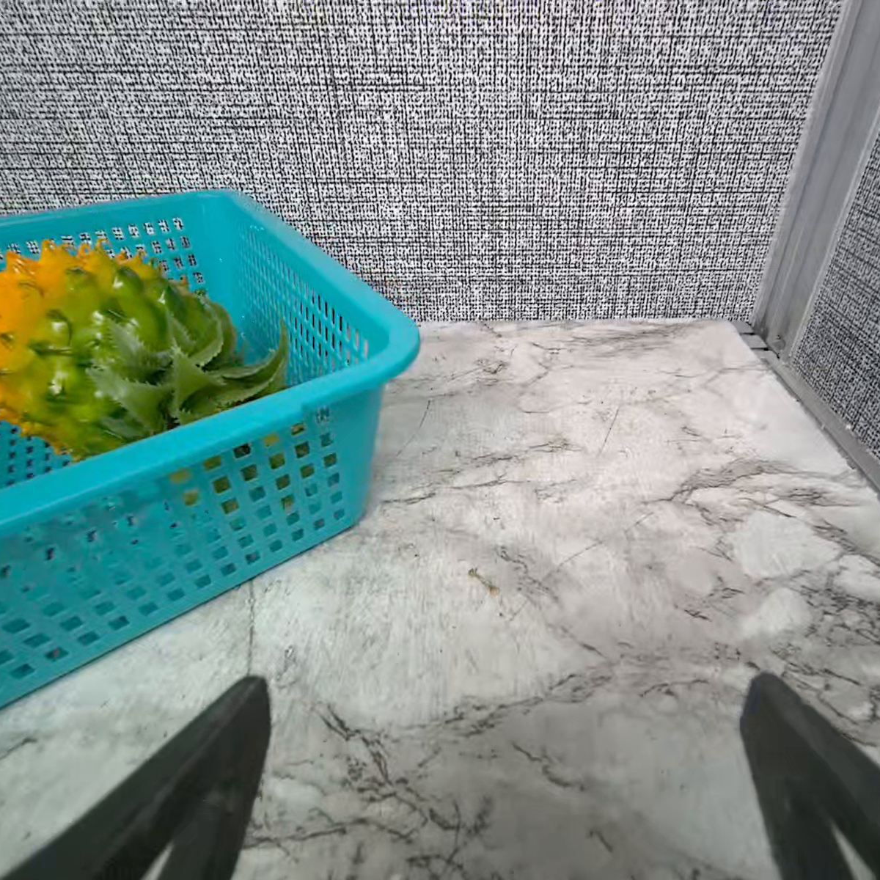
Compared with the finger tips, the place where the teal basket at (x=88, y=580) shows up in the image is higher.
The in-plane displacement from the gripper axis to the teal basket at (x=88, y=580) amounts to 155 mm to the left and 40 mm down.
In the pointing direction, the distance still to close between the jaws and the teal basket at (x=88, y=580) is 74 mm.
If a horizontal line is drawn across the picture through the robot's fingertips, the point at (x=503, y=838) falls below it.
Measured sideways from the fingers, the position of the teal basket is 155 mm to the left.
